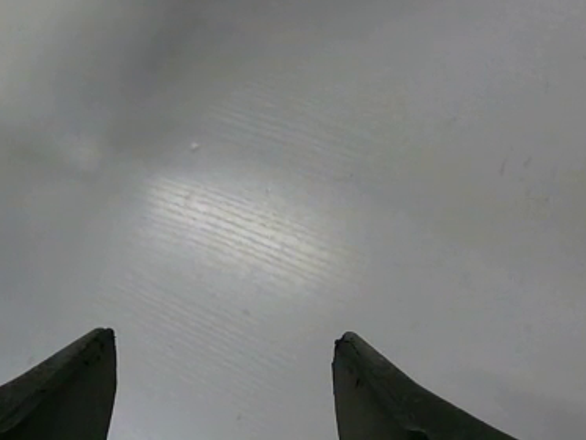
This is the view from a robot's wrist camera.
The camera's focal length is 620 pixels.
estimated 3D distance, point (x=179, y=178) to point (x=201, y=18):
4.1 inches.
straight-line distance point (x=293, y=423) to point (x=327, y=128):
6.9 inches.
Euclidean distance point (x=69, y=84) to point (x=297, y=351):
9.2 inches.
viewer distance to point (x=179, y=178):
15.2 inches.
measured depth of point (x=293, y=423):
13.9 inches.
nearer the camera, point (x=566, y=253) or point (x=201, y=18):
Point (x=566, y=253).
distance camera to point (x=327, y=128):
14.7 inches.
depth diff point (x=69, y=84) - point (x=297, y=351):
2.1 inches.
